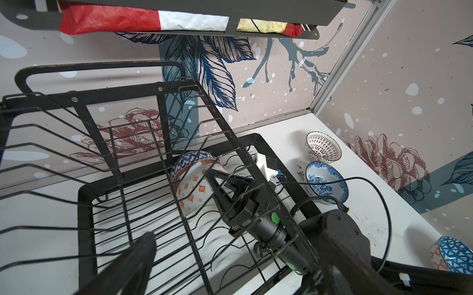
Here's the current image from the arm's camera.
Along the gripper's pointing direction, the blue-white bowl at (189, 157) lies ahead of the fingertips by 8.5 in.
The off-center distance of the blue-white bowl at (189, 157) from the gripper centerline is 3.3 in to the left.
Measured along the approach axis, the fingertips are short of the orange-white bowl at (192, 192) by 5.8 in.
